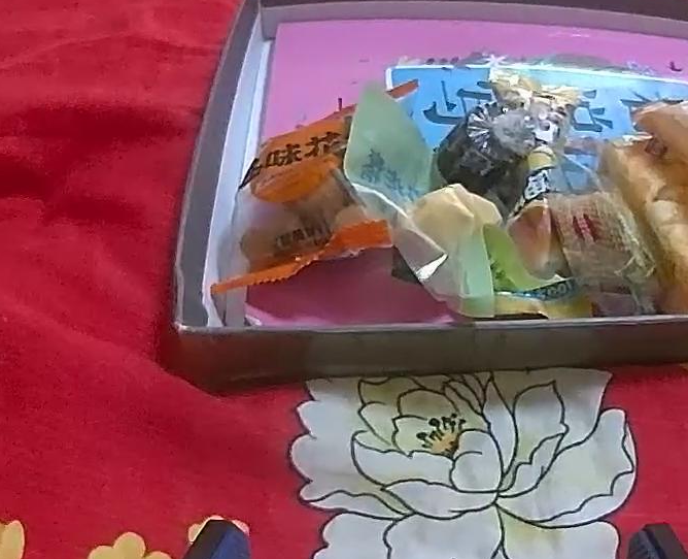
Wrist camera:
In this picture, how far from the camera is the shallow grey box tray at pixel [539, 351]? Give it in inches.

7.4

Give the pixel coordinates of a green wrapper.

[394, 163]

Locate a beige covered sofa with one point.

beige covered sofa not visible

